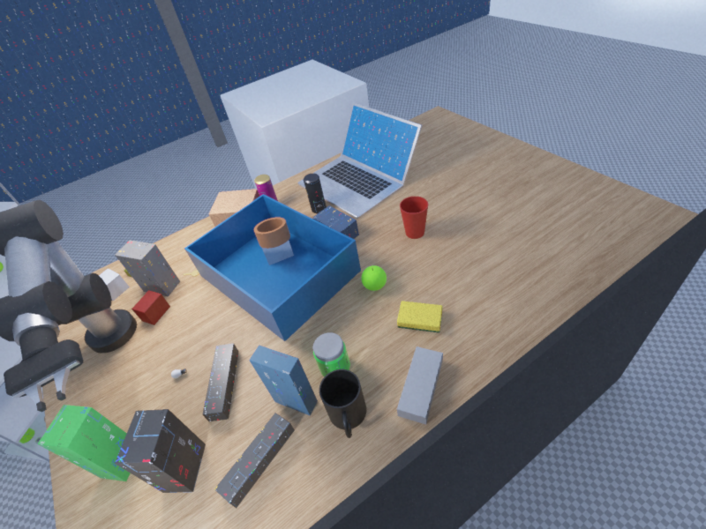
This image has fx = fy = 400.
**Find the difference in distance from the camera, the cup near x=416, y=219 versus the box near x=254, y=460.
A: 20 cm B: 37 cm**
B

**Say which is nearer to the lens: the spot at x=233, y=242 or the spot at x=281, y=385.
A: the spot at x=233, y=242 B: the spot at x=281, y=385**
B

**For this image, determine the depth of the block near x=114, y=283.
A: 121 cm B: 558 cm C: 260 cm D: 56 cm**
A

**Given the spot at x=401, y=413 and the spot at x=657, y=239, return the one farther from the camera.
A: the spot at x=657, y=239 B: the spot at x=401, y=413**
A

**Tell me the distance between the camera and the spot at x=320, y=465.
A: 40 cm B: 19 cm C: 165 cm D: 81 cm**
D

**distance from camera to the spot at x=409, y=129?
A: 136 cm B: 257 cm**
A

